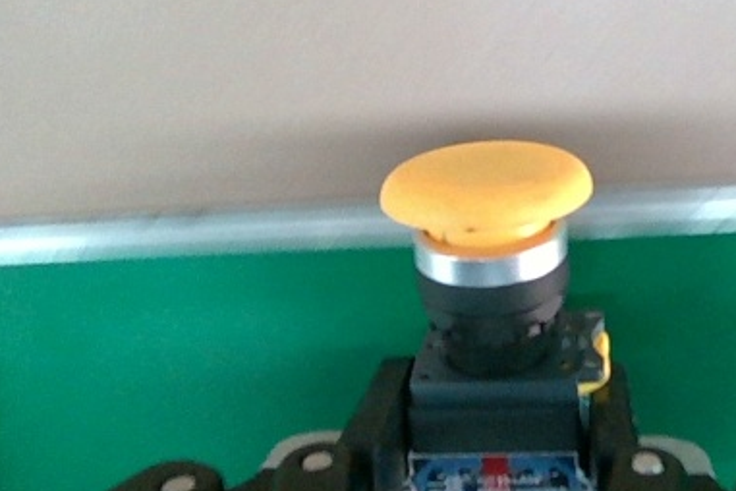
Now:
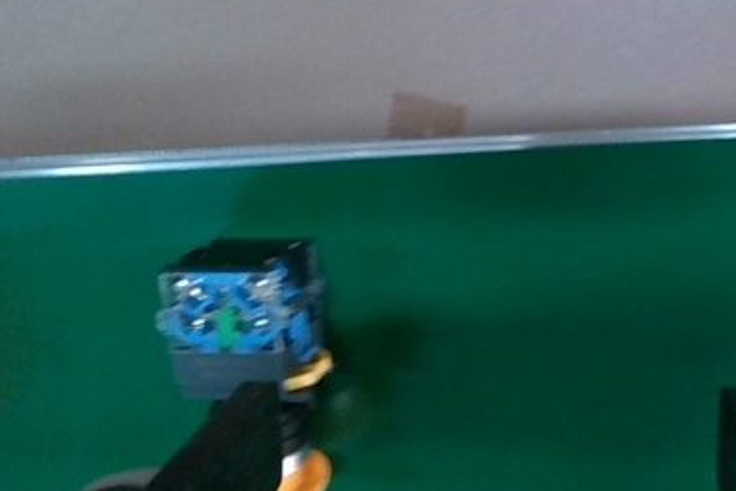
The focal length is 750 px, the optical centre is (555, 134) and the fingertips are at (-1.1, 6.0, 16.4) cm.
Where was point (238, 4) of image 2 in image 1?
[258, 39]
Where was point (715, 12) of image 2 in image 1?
out of view
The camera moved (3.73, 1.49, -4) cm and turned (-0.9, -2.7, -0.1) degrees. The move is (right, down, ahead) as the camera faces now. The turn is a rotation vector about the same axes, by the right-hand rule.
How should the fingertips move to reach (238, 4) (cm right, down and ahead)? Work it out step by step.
Match in image 1: (258, 39)
Lens distortion: small
Without the rotation = (258, 39) rotated by (0.9, 2.7, 0.1) degrees = (298, 28)
Disparity in x = 298 - 238 = 60 px
Pixels from centre = 298 - 555 = -257 px
Depth = (focal length · move right - pixels from centre · move ahead) / disparity = (750 · 3.73 - (-257) · (-4)) / 60 = (2797.5 - 1028) / 60 = 1769.5 / 60 = 29.5 cm
Right of the camera = (x - centre x) · depth / focal length = (238 - 555) · 29.5 / 750 = -12.5 cm
Down from the camera = (y - centre y) · depth / focal length = (4 - 134) · 29.5 / 750 = -5.1 cm
From the fingertips = (right, down, depth) - fingertips = (-12.5, -5.1, 29.5) - (-1.1, 6.0, 16.4) = (-11.4, -11.1, 13.1) cm
Between the fingers? no
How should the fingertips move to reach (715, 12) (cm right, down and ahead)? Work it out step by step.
Match in image 1: out of view, so can't triangulate
Estimated depth ≈ 27.3 cm
Right of the camera = (x - centre x) · depth / focal length = (715 - 555) · 27.3 / 750 = 5.8 cm
Down from the camera = (y - centre y) · depth / focal length = (12 - 134) · 27.3 / 750 = -4.4 cm
From the fingertips = (right, down, depth) - fingertips = (5.8, -4.4, 27.3) - (-1.1, 6.0, 16.4) = (6.9, -10.4, 10.9) cm
Between the fingers? no
